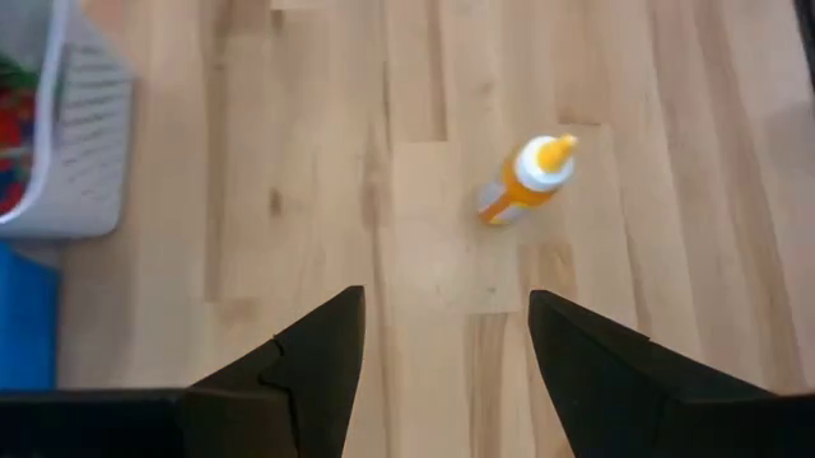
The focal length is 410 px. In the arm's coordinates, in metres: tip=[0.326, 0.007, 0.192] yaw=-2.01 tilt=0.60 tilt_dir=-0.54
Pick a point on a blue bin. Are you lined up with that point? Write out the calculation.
Blue bin: at (29, 280)
Going straight down, the gripper lands at: (409, 325)
Gap right in the picture ≈ -0.221 m
Gap up in the picture ≈ 0.022 m
Picture right, in the arm's axes = (cos(yaw), sin(yaw)) = (cos(-2.01), sin(-2.01)) = (-0.425, -0.905)
Picture up, in the arm's axes = (-sin(yaw), cos(yaw)) = (0.905, -0.425)
Move = gap right × picture right + gap up × picture up = -0.221 × (-0.425, -0.905) + 0.022 × (0.905, -0.425) = (0.114, 0.191) m
Target = tip + move = (0.326, 0.007) + (0.114, 0.191) = (0.440, 0.198) m
Length of the move = √(0.114² + 0.191²) = 0.222 m
Lined up (within 0.02 m)? 0.222 ≥ 0.02, so no
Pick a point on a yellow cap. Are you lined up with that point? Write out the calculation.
Yellow cap: at (555, 152)
Going straight down, the gripper lands at: (409, 325)
Gap right in the picture ≈ 0.065 m
Gap up in the picture ≈ 0.079 m
Picture right, in the arm's axes = (cos(yaw), sin(yaw)) = (cos(-2.01), sin(-2.01)) = (-0.425, -0.905)
Picture up, in the arm's axes = (-sin(yaw), cos(yaw)) = (0.905, -0.425)
Move = gap right × picture right + gap up × picture up = 0.065 × (-0.425, -0.905) + 0.079 × (0.905, -0.425) = (0.044, -0.092) m
Target = tip + move = (0.326, 0.007) + (0.044, -0.092) = (0.370, -0.085) m
Length of the move = √(0.044² + (-0.092)²) = 0.102 m
Lined up (within 0.02 m)? 0.102 ≥ 0.02, so no
